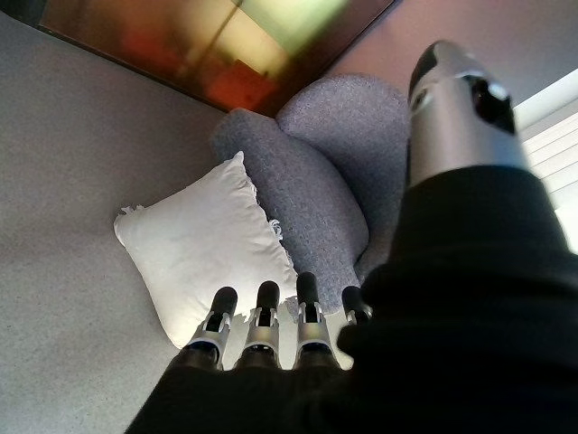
Report the depth value at the armchair at <317, 181>.
Approximately 852 mm.

Which one is farther, camera-wise: the spot at <153, 300> or the spot at <206, 164>?
The spot at <206, 164>.

What's the distance from my viewpoint to the cushion at <199, 249>?
Approximately 611 mm.

Judge whether the spot at <548, 59> lies more than 600 mm away from the camera. Yes or no?
Yes.

Figure out whether the spot at <186, 77> or the spot at <200, 239> is nearer the camera.
The spot at <200, 239>.

How far are the armchair at <317, 181> and the cushion at <199, 249> from each other?
Approximately 424 mm.

What is the distance between the spot at <206, 164> and the spot at <153, 300>, measured point to point?
Approximately 623 mm.

Could you estimate how far the spot at <214, 89> is from the camera?
Approximately 1327 mm.

